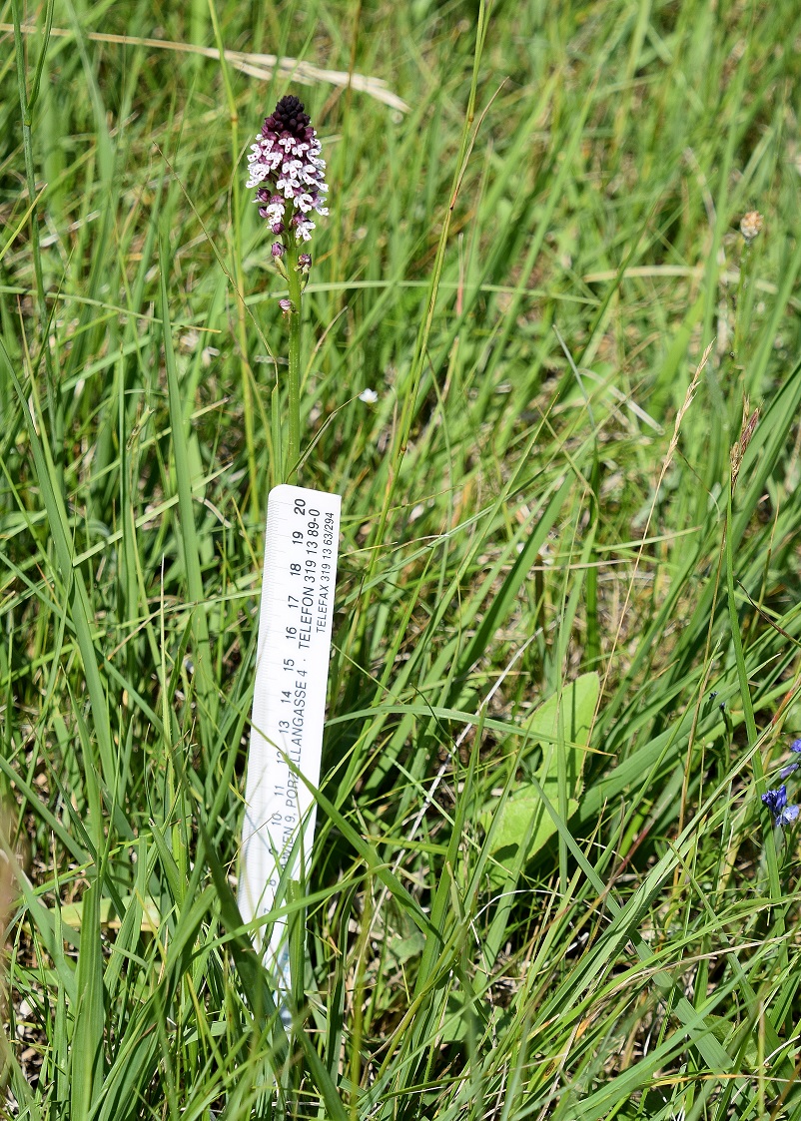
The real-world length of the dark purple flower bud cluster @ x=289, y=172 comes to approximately 0.05 meters.
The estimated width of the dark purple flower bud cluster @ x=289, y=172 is 0.02 meters.
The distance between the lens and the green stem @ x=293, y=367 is 0.42 meters.
